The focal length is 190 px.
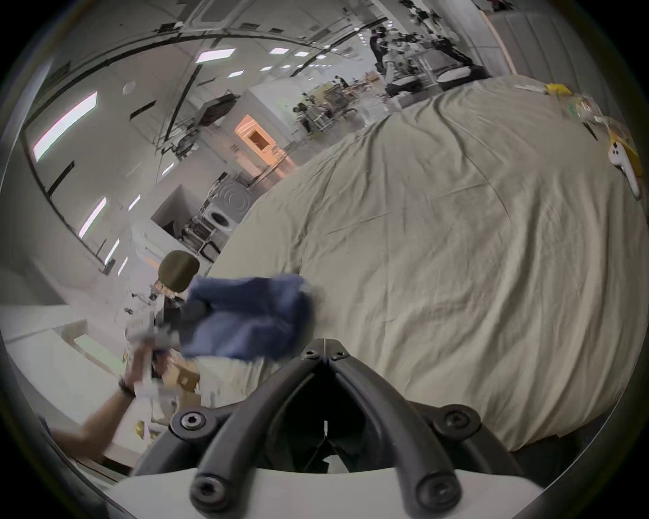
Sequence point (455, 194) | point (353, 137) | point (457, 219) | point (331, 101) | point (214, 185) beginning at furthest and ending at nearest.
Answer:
point (331, 101)
point (214, 185)
point (353, 137)
point (455, 194)
point (457, 219)

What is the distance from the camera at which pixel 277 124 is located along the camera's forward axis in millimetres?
5746

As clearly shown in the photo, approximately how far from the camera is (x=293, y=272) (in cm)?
43.4

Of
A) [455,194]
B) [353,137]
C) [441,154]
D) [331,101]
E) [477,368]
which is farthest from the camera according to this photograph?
[331,101]

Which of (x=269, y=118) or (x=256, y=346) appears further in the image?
(x=269, y=118)

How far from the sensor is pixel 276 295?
0.319m

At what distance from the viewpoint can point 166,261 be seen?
54.84 inches

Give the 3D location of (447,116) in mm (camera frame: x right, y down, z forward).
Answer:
(393, -459, 418)

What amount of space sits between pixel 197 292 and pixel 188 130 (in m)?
8.564

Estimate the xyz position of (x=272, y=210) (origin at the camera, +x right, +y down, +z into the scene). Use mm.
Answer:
(-247, -231, 863)

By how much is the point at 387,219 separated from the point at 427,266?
136mm

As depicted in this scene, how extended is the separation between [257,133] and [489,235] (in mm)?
8216

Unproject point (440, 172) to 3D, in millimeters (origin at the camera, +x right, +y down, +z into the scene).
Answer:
(235, -178, 317)

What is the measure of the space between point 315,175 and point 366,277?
622mm

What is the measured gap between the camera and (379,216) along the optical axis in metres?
0.360

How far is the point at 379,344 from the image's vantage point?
0.720ft

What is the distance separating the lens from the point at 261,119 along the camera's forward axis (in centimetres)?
565.6

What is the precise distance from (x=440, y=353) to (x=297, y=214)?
0.568 metres

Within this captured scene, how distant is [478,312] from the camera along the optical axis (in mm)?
162

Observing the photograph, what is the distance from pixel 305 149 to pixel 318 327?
5433mm

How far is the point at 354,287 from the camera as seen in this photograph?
0.301 meters

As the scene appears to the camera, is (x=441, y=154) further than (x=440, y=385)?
Yes

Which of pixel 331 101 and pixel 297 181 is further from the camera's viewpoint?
pixel 331 101
